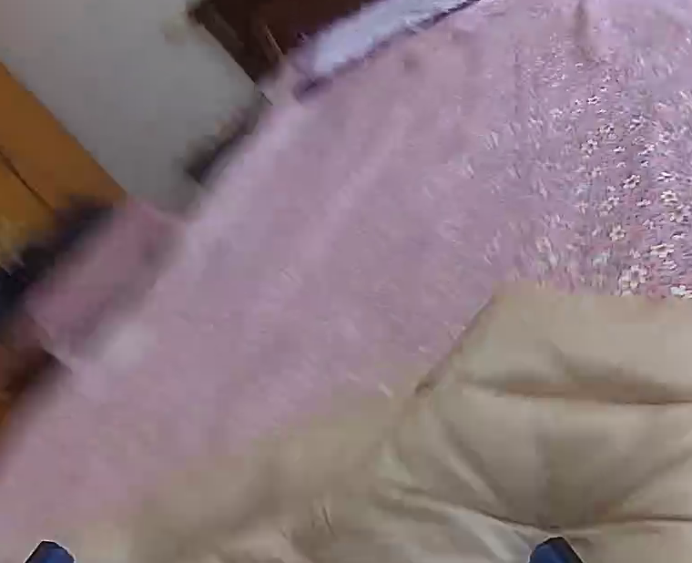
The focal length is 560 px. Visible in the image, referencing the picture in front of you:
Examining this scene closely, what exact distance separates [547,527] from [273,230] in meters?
0.467

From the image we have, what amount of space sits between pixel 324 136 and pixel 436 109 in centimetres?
24.5

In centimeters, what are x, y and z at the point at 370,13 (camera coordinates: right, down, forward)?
(7.8, -75.2, 144.6)

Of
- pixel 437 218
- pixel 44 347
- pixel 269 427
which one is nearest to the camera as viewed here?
pixel 269 427

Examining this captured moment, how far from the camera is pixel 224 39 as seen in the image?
6.215ft

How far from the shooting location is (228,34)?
1.879 metres

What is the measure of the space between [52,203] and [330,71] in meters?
1.415

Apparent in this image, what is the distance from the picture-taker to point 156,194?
7.924ft

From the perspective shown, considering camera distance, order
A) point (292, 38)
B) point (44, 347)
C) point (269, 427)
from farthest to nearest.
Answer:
point (292, 38) → point (44, 347) → point (269, 427)

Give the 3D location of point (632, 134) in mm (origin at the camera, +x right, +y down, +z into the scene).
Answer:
(153, -85, 269)

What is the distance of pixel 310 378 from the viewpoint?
29.5cm

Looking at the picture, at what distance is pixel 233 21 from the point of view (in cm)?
184.3

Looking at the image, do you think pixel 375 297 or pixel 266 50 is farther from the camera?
pixel 266 50

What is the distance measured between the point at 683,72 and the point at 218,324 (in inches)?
15.74

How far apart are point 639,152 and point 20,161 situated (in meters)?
2.387

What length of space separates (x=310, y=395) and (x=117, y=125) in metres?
2.298

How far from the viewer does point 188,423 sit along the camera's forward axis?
0.337m

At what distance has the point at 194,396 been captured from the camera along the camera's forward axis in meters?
0.363

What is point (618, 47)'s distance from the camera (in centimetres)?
41.4

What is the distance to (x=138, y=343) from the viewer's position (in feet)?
1.816

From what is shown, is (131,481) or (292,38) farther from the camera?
(292,38)

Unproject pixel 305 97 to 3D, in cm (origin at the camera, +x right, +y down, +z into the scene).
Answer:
(-8.4, -42.0, 123.6)
